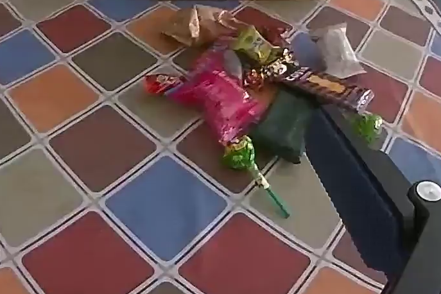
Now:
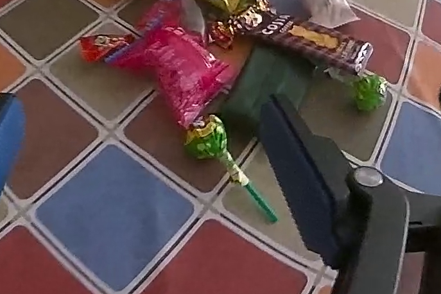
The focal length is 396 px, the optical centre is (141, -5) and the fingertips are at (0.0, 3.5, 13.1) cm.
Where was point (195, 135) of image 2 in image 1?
[232, 149]
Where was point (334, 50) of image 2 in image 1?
[341, 94]
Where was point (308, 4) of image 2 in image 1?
[324, 59]
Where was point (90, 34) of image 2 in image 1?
[152, 74]
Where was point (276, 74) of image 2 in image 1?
[295, 110]
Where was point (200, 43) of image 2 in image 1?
[238, 84]
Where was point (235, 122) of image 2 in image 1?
[262, 143]
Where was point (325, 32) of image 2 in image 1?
[336, 81]
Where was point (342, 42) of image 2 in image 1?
[348, 89]
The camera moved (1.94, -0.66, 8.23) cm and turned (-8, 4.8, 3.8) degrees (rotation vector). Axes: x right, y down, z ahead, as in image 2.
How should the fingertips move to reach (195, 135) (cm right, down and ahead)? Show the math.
In image 1: (232, 149)
Lens distortion: too large to triangulate
Estimated depth ≈ 20.8 cm
Right of the camera ≈ 3.0 cm
Down from the camera ≈ 7.7 cm
Offset = (right, down, depth) - fingertips = (3.0, 7.7, 20.8) - (0.0, 3.5, 13.1) = (3.0, 4.2, 7.7) cm
Between the fingers? no
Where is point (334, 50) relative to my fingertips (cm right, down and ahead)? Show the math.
In image 1: (341, 94)
Lens distortion: too large to triangulate
Estimated depth ≈ 25.1 cm
Right of the camera ≈ 13.5 cm
Down from the camera ≈ 3.8 cm
Offset = (right, down, depth) - fingertips = (13.5, 3.8, 25.1) - (0.0, 3.5, 13.1) = (13.5, 0.3, 12.0) cm
Between the fingers? no
